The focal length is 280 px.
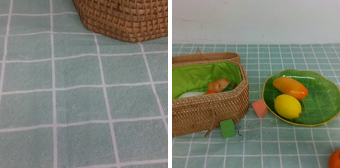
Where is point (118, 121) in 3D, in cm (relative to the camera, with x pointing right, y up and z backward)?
(3.0, -3.2, -24.1)

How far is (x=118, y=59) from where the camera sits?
11.44 inches

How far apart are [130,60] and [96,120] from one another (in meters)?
0.083

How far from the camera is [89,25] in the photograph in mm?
315

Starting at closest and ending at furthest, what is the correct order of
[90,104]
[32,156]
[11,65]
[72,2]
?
[32,156], [90,104], [11,65], [72,2]

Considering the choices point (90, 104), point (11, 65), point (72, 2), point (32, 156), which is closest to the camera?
point (32, 156)

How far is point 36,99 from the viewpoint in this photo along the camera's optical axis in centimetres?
25.6

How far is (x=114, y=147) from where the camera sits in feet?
0.740

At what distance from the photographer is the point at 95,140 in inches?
9.02

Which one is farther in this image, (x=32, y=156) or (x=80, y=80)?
(x=80, y=80)

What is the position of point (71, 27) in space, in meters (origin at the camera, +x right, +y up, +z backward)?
(-0.014, 0.065, -0.323)

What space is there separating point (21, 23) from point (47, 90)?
10.6cm

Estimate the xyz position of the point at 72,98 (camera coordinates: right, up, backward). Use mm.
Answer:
(-10, -13, -256)

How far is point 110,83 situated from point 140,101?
0.109 ft

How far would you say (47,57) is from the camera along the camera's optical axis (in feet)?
0.953

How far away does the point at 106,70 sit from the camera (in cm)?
28.0

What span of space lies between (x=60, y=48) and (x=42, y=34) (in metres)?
0.031

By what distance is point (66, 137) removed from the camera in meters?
0.231

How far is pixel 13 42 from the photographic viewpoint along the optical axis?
305 millimetres

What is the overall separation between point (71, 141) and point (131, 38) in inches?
5.34

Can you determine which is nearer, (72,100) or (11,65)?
(72,100)

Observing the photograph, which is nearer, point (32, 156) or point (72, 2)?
point (32, 156)

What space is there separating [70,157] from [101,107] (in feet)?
0.176
